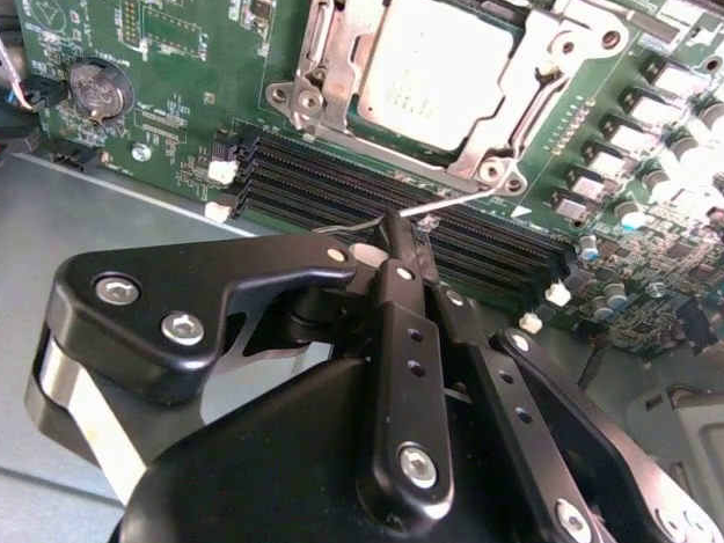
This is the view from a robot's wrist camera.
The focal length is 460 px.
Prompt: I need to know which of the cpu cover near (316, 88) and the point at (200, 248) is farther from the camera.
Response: the cpu cover near (316, 88)

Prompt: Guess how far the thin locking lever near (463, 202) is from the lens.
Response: around 184 mm

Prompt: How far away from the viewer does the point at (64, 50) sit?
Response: around 168 mm

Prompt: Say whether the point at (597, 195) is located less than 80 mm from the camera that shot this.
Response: no

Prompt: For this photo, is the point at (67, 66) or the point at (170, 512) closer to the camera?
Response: the point at (170, 512)

